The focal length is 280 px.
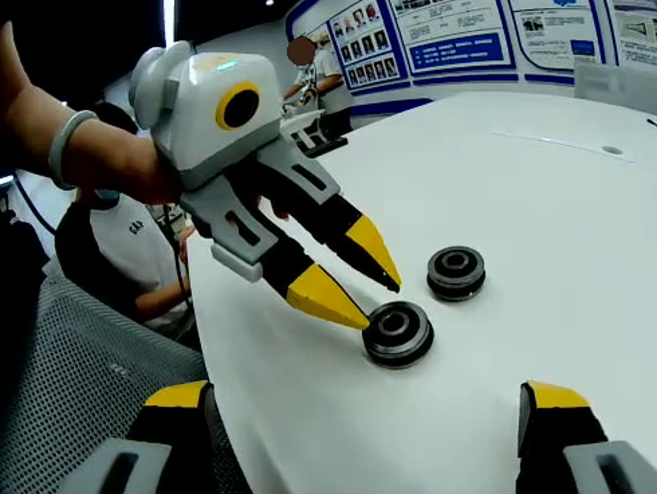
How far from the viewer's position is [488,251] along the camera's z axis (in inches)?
8.10

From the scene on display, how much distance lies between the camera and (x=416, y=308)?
0.543 ft

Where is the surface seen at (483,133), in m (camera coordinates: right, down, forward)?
(0.290, -0.223, 0.456)

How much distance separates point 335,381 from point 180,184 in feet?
0.496

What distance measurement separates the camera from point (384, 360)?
152mm

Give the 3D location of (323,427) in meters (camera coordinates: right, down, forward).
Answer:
(-0.006, 0.103, 0.139)

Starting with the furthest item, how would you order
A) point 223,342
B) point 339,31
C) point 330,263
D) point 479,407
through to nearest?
point 339,31 > point 330,263 > point 223,342 > point 479,407

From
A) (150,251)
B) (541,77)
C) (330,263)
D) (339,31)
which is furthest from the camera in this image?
(339,31)

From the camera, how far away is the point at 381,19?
7.302ft

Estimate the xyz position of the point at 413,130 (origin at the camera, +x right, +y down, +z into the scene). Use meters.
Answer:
(0.193, -0.275, 0.606)

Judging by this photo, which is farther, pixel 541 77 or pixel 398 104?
pixel 398 104

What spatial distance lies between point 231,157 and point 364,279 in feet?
0.466

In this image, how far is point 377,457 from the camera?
114mm

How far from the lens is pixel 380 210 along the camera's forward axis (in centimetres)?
32.6

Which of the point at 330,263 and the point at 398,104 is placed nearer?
the point at 330,263

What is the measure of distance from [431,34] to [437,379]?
9.185 ft

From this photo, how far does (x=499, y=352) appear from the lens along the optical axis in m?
0.135

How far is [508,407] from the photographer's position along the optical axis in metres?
0.106

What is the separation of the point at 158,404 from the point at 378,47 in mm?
3362

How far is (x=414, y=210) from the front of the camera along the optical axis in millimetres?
301

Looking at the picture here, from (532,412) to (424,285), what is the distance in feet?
0.467
